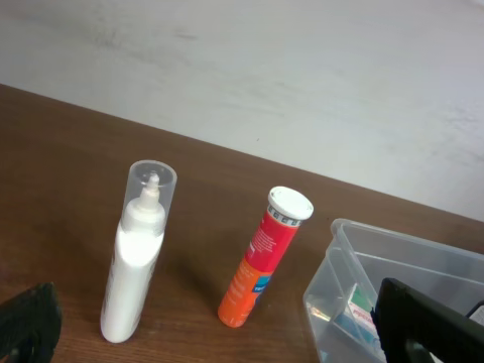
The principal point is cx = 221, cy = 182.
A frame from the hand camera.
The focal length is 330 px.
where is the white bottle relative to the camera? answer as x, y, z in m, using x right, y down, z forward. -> (-0.041, -0.003, 0.202)
